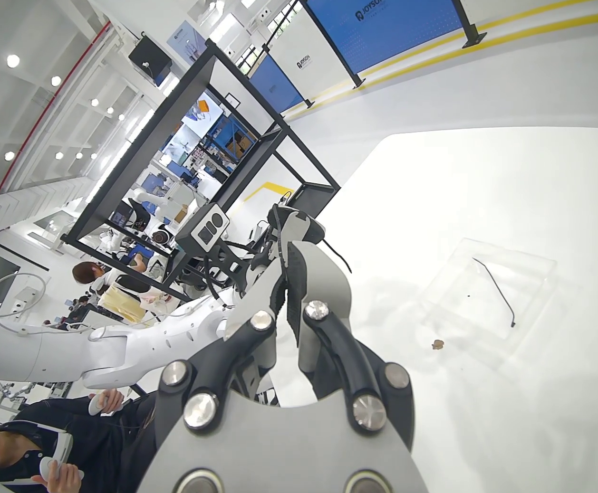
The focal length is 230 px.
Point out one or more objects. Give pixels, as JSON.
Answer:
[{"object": "clear flat tray", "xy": [534, 275]}, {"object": "zip tie", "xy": [343, 261]}]

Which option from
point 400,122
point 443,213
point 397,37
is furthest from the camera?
point 397,37

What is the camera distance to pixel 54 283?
3631 mm

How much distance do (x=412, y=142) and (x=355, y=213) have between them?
8.39 inches

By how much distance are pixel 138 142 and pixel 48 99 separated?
5.082 meters

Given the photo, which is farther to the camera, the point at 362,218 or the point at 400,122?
the point at 400,122

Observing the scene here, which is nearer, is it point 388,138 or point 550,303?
point 550,303

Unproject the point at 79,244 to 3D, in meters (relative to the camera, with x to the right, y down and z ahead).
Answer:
(-0.681, -0.002, 0.683)

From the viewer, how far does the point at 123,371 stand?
39.5 centimetres

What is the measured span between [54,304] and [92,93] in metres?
3.841

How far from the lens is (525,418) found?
190 mm

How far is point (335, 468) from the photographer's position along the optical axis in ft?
0.162

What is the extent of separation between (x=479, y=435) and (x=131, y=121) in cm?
607.7

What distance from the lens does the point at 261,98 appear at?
83.0 centimetres

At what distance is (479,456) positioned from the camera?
196 millimetres

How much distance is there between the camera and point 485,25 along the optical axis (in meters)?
1.699

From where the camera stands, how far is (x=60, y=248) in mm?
3853

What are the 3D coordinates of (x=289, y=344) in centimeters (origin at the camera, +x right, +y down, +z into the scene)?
(-2.0, 19.2, 44.7)
